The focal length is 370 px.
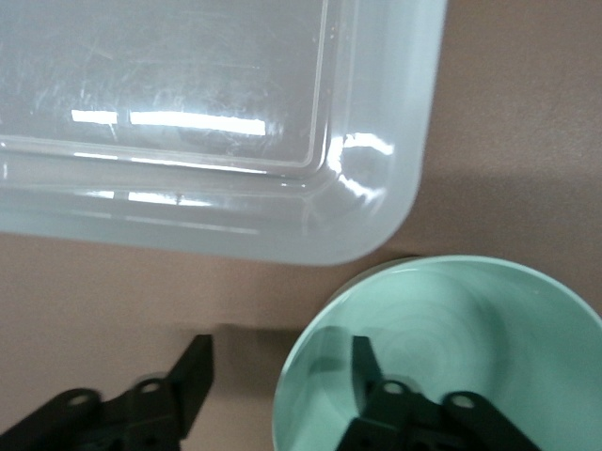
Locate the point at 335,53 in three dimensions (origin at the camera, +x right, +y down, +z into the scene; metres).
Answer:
(0.012, -0.070, 0.144)

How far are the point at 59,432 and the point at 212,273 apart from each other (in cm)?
7.7

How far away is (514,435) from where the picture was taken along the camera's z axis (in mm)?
91

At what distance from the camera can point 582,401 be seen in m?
0.136

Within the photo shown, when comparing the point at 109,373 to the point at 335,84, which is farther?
the point at 109,373

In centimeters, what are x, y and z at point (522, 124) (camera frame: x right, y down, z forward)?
(9.0, -4.3, 14.8)

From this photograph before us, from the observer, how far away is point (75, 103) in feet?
0.490

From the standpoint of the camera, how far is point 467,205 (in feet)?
0.505

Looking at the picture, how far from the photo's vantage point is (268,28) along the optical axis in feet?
0.471

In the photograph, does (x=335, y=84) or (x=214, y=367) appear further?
(x=214, y=367)

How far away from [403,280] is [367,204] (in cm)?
9.1

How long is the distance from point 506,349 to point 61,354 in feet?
0.661

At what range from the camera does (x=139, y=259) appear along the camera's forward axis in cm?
15.9

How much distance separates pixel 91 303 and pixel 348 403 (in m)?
0.125

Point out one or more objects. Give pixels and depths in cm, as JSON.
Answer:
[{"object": "bowl", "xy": [452, 338], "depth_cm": 16.3}]

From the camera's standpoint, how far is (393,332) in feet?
0.532

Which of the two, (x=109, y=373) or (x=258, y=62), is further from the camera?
(x=109, y=373)

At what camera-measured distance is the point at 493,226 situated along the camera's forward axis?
15.5 centimetres
